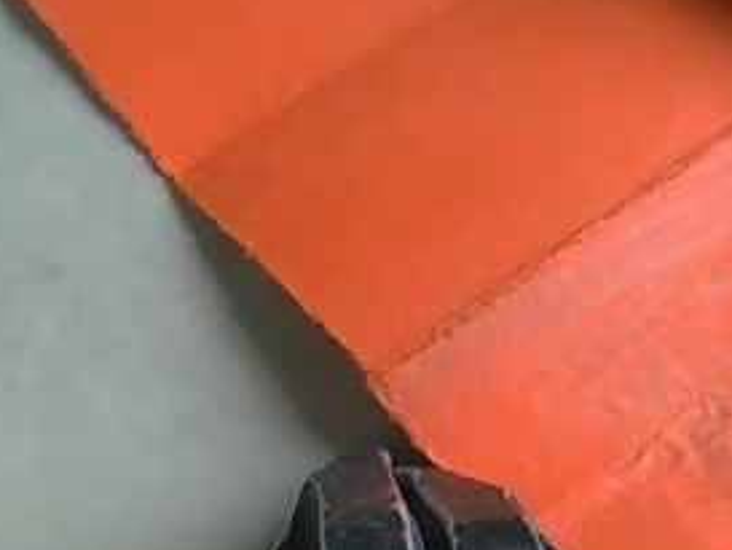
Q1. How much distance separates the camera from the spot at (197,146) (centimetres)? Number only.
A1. 12.5

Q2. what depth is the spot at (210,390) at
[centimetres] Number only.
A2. 11.5

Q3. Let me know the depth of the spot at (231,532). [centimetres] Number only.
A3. 10.6

